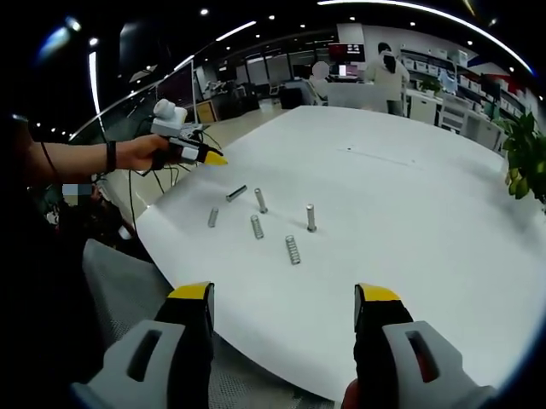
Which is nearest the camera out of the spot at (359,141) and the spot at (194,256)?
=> the spot at (194,256)
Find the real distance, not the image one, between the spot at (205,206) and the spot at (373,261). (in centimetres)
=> 39.7 centimeters
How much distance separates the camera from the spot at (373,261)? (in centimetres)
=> 25.4 centimeters
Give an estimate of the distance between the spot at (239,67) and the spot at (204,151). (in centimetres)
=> 582.7 centimeters
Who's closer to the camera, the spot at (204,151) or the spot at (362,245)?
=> the spot at (362,245)
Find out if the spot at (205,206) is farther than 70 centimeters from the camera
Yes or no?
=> no
